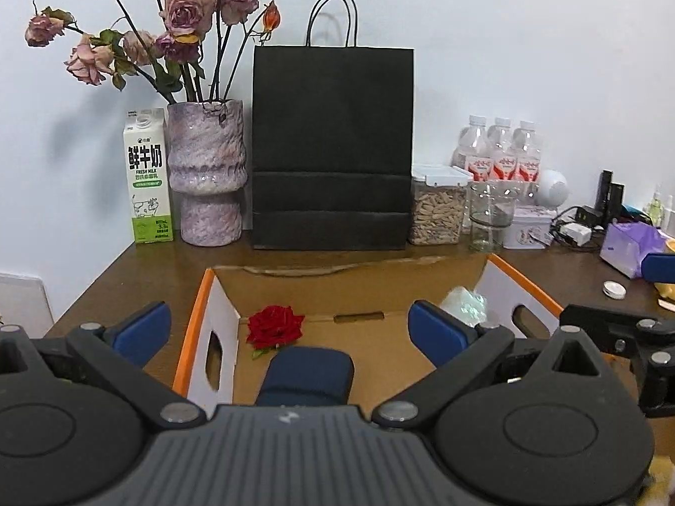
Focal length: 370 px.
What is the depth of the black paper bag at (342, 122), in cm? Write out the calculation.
Actual size ~ 24.9 cm
Edge pixels: (252, 121), (411, 123)
Apparent size = sqrt((411 - 252)**2 + (123 - 121)**2) = 159 px
Depth = focal length * actual size / apparent size = 370 * 24.9 / 159 = 57.9 cm
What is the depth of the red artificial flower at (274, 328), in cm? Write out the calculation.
Actual size ~ 5.1 cm
Edge pixels: (249, 328), (300, 328)
Apparent size = 300 - 249 = 51 px
Depth = focal length * actual size / apparent size = 370 * 5.1 / 51 = 37.0 cm
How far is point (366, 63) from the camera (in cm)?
53.7
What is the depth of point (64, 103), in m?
0.670
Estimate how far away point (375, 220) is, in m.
0.599
